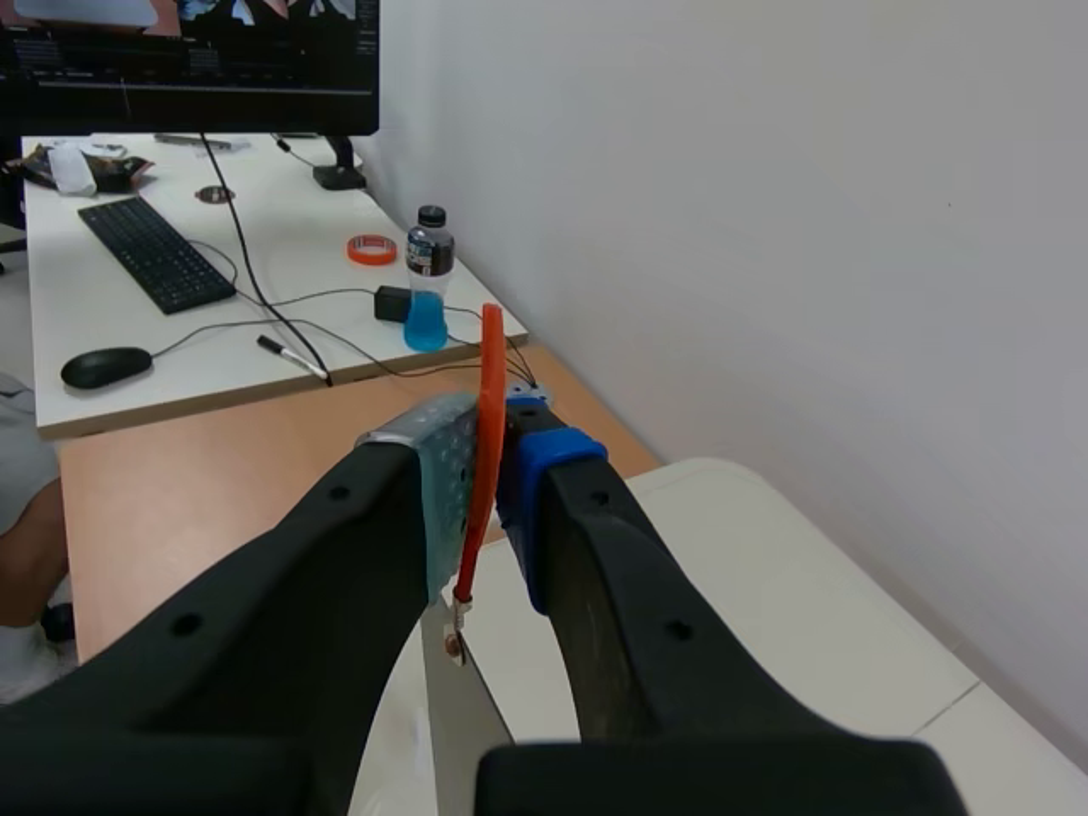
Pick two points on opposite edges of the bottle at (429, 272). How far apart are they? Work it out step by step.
True span ≈ 22.9 cm
Edge pixels: (428, 351), (431, 206)
Span in the image = √((431 - 428)² + (351 - 206)²) = 145 px
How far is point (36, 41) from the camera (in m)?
0.995
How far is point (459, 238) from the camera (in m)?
1.315
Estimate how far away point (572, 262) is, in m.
1.024
